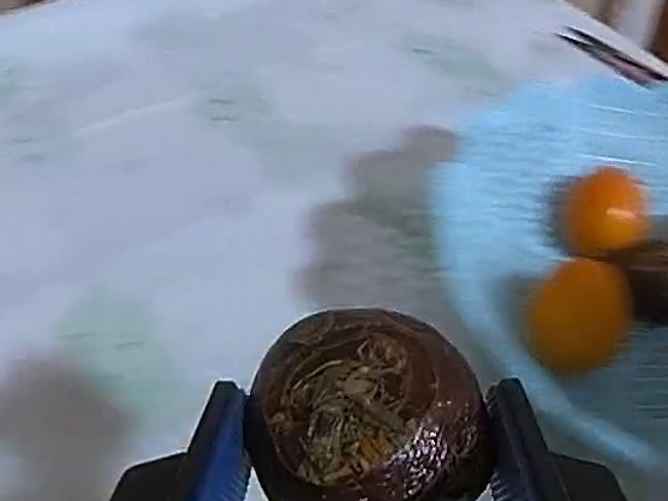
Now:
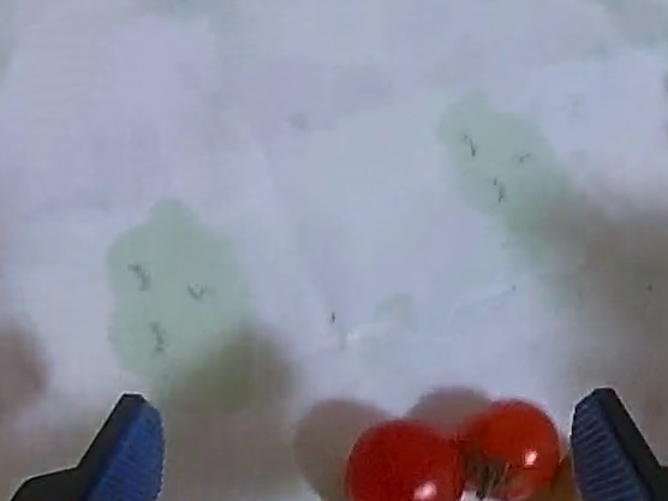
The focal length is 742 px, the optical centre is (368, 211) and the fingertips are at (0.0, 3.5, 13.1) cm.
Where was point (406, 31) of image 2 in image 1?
[49, 224]
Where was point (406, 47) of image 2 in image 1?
[46, 242]
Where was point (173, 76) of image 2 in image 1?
out of view
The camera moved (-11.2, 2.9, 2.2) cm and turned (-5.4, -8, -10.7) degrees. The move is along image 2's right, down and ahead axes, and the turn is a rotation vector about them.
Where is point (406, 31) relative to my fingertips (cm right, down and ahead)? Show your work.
In image 1: (49, 224)
Lens distortion: too large to triangulate
Depth ≈ 30.5 cm
Right of the camera = (x - centre x) × depth / focal length = (406 - 368) × 30.5 / 742 = 1.6 cm
Down from the camera = (y - centre y) × depth / focal length = (31 - 211) × 30.5 / 742 = -7.4 cm
Offset = (right, down, depth) - fingertips = (1.6, -7.4, 30.5) - (0.0, 3.5, 13.1) = (1.6, -10.9, 17.4) cm
Would closing now pinch that exact spot? no
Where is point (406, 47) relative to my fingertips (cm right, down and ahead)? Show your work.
In image 1: (46, 242)
Lens distortion: too large to triangulate
Depth ≈ 29.7 cm
Right of the camera ≈ 1.6 cm
Down from the camera ≈ -6.7 cm
Offset = (right, down, depth) - fingertips = (1.6, -6.7, 29.7) - (0.0, 3.5, 13.1) = (1.6, -10.2, 16.6) cm
Would closing now pinch that exact spot? no
